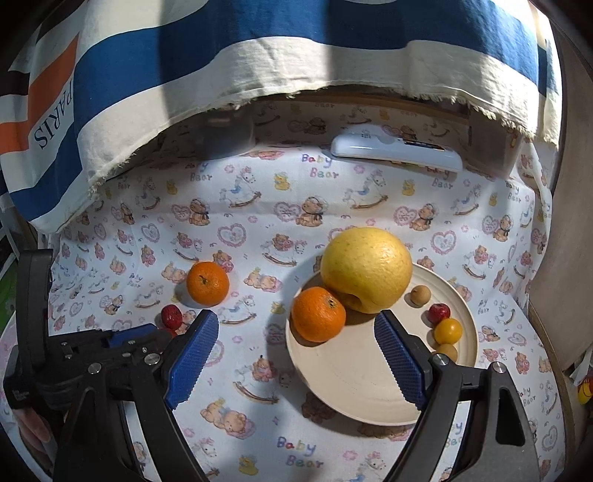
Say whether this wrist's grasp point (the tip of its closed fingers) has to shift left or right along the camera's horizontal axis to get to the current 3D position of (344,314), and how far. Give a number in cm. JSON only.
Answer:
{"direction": "right", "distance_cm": 4.2}

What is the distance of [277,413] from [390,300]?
0.454ft

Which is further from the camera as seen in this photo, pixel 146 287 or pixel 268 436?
pixel 146 287

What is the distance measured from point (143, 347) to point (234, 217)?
170mm

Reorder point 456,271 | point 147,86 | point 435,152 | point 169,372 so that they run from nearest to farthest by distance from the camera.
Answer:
point 169,372 < point 147,86 < point 435,152 < point 456,271

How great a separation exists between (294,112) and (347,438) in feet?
1.254

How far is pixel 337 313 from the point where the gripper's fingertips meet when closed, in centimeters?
7.1

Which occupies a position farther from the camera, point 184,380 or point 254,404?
point 254,404

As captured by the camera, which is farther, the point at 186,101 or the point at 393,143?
the point at 393,143

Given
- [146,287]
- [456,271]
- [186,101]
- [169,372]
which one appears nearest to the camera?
[169,372]

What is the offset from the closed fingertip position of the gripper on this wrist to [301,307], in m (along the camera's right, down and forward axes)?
(0.004, 0.013, 0.061)

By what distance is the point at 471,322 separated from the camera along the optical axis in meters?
0.176

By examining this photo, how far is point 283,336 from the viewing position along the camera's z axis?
0.216 m

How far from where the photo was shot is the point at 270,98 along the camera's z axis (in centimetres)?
28.3

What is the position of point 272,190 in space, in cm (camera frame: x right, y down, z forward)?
(-2.4, -6.1, 22.7)

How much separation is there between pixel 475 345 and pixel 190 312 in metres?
0.310

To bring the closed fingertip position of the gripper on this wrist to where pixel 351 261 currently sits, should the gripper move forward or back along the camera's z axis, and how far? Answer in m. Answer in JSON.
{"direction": "forward", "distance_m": 0.055}

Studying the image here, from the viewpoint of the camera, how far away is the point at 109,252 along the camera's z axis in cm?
30.1

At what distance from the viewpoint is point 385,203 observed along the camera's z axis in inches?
8.88

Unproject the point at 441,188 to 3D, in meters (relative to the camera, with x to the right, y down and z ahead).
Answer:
(0.158, -0.068, 0.205)

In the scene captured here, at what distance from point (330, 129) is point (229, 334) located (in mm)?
280

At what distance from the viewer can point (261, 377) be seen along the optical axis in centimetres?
18.0

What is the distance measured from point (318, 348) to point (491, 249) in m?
0.256

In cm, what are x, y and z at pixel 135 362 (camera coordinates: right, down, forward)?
(-11.9, 8.3, 12.2)

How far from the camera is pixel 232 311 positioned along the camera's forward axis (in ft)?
0.796

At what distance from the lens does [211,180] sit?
22.5cm

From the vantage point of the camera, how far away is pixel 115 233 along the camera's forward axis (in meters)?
0.285
